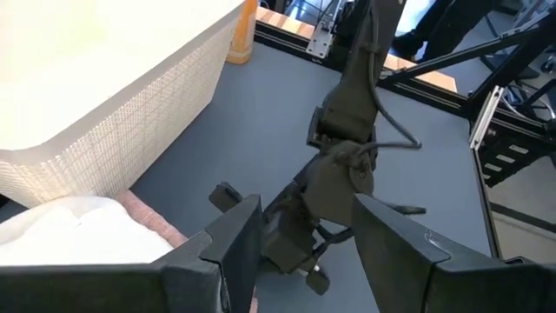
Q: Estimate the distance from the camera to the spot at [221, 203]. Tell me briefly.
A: Roughly 0.325m.
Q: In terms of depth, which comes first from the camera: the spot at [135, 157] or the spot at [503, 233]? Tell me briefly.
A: Going with the spot at [135, 157].
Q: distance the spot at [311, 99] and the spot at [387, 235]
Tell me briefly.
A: Close to 0.590m.
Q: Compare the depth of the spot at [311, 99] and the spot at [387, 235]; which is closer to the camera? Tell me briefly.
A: Closer: the spot at [387, 235]
